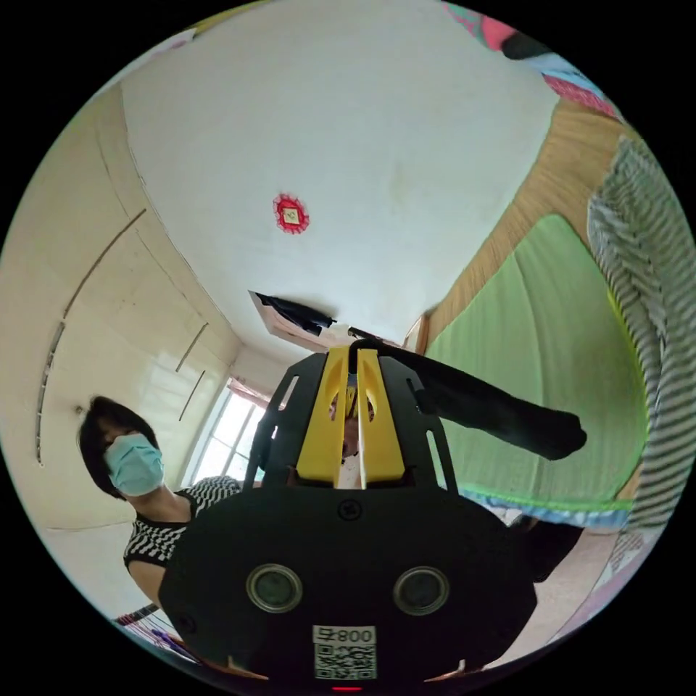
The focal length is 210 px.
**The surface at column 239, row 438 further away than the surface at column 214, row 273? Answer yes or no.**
Yes.

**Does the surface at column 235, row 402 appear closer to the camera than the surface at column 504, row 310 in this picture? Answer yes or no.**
No.

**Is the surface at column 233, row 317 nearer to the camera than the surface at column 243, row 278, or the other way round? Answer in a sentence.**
When the surface at column 243, row 278 and the surface at column 233, row 317 are compared by distance to the camera, the closer is the surface at column 243, row 278.

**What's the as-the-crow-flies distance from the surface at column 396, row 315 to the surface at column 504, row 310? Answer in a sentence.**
Going straight from the surface at column 396, row 315 to the surface at column 504, row 310 covers 1.42 metres.

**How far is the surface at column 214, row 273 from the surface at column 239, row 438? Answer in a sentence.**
From the surface at column 214, row 273 to the surface at column 239, row 438 it is 4.00 metres.

